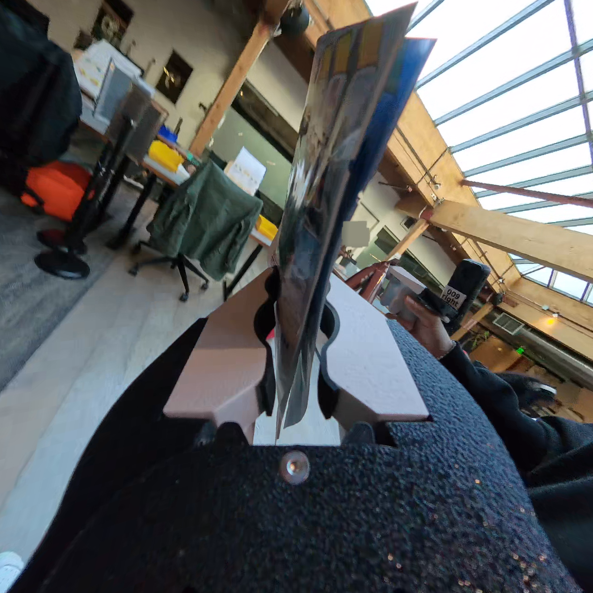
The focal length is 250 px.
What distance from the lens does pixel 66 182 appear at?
1715 millimetres

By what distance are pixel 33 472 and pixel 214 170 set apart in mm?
1609

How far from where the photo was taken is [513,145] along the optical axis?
4775mm

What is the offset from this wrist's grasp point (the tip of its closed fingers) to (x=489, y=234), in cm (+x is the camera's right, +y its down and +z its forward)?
(366.0, -116.1, 456.8)

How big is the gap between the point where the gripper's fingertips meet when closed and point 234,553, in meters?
0.126

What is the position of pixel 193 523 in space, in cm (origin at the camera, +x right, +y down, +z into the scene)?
(-1.8, 3.9, 4.3)

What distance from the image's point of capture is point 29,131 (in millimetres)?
1322

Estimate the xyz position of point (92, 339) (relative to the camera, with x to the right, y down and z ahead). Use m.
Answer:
(-1.014, 0.214, 1.235)

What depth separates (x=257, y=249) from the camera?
8.160 ft

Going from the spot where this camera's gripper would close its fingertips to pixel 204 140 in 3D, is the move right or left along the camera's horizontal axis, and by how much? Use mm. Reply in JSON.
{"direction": "left", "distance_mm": 1498}

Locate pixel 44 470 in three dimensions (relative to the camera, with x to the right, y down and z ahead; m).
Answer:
(-0.789, 0.545, 0.778)

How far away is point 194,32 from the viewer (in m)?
4.758

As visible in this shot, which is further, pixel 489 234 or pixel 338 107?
pixel 489 234

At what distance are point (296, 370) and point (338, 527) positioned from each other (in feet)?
0.228

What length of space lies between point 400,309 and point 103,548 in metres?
0.382

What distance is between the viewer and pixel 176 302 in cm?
192.6

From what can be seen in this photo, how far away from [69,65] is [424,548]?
212.0 centimetres

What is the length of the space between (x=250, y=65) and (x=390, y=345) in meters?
5.129

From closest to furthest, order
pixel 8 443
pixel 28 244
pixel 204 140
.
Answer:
pixel 8 443 → pixel 28 244 → pixel 204 140

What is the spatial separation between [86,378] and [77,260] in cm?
87.5

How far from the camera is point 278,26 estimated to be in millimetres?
3571

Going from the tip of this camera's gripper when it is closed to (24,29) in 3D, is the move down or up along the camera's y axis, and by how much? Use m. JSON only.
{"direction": "up", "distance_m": 1.231}

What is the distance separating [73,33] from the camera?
14.349ft

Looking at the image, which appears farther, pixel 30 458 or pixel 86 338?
pixel 86 338

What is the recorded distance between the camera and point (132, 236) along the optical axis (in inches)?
89.92

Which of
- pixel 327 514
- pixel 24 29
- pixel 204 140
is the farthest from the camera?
pixel 204 140
